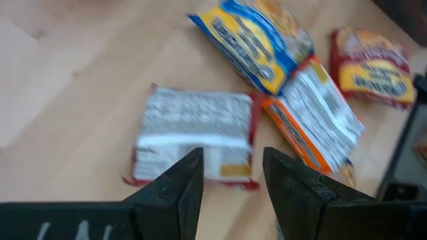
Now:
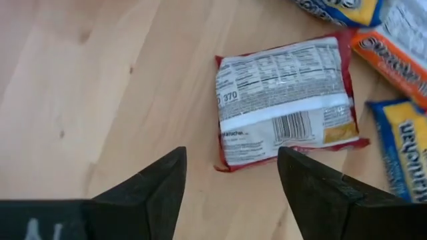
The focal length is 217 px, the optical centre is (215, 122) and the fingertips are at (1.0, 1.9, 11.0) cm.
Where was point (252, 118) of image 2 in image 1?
[164, 140]
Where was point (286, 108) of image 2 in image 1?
[193, 138]
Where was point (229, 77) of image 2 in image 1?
[156, 103]
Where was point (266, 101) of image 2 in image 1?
[179, 129]
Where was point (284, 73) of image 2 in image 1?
[200, 111]
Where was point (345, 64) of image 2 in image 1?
[253, 118]
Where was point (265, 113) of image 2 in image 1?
[176, 139]
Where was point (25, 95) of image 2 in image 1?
out of view
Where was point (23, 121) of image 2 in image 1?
out of view
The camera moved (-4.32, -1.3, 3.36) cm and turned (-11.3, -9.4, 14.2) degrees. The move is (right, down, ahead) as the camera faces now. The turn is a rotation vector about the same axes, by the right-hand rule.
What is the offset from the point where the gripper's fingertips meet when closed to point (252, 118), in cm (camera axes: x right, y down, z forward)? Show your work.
Same point in image 1: (164, 140)
Lens distortion: small
Corrected for the turn = (164, 140) rotated by (11.3, 9.4, -14.2) degrees = (201, 105)
Parallax in x = 201 - 252 = -51 px
Pixels from centre = 201 - 215 = -14 px
Depth = (focal length · move right - pixels from centre · move ahead) / parallax = (217 · (-4.32) - (-14) · 3.36) / (-51) = (-937.44 - (-47.04)) / (-51) = -890.4 / (-51) = 17.5 cm
Right of the camera = (x - centre x) · depth / focal length = (252 - 215) · 17.5 / 217 = 3.0 cm
Down from the camera = (y - centre y) · depth / focal length = (118 - 122) · 17.5 / 217 = -0.3 cm
Offset = (right, down, depth) - fingertips = (3.0, -0.3, 17.5) - (1.0, 1.9, 11.0) = (2.0, -2.2, 6.5) cm
If I closed now, would that point be between the fingertips? no
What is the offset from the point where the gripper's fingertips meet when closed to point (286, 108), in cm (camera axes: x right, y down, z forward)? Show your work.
Same point in image 1: (193, 138)
Lens distortion: small
Corrected for the turn = (193, 138) rotated by (11.3, 9.4, -14.2) degrees = (228, 96)
Parallax in x = 228 - 286 = -58 px
Pixels from centre = 228 - 215 = 13 px
Depth = (focal length · move right - pixels from centre · move ahead) / parallax = (217 · (-4.32) - 13 · 3.36) / (-58) = (-937.44 - 43.68) / (-58) = -981.12 / (-58) = 16.9 cm
Right of the camera = (x - centre x) · depth / focal length = (286 - 215) · 16.9 / 217 = 5.5 cm
Down from the camera = (y - centre y) · depth / focal length = (108 - 122) · 16.9 / 217 = -1.1 cm
Offset = (right, down, depth) - fingertips = (5.5, -1.1, 16.9) - (1.0, 1.9, 11.0) = (4.5, -3.0, 5.9) cm
If I closed now, would that point be between the fingertips? no
